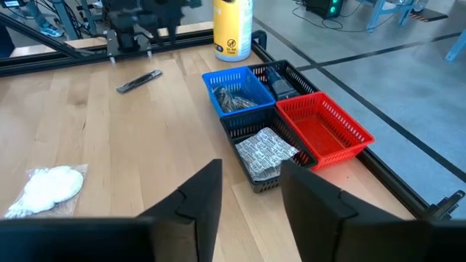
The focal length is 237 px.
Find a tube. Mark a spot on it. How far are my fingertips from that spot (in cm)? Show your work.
Where the fingertips would meet: at (254, 170), depth ≈ 10.9 cm
Tube: at (138, 82), depth ≈ 61.1 cm
Forward = object depth - fingertip depth = 61.1 - 10.9 = 50.2 cm
Right of the fingertips ≈ -25.0 cm
Down from the fingertips ≈ -14.5 cm
Distance = √(forward² + right² + down²) = √(50.2² + (-25.0)² + (-14.5)²) = 57.9 cm
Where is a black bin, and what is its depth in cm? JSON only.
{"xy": [246, 122], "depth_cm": 46.0}
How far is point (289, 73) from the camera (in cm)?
57.3
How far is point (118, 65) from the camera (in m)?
0.680
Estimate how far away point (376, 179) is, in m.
0.401
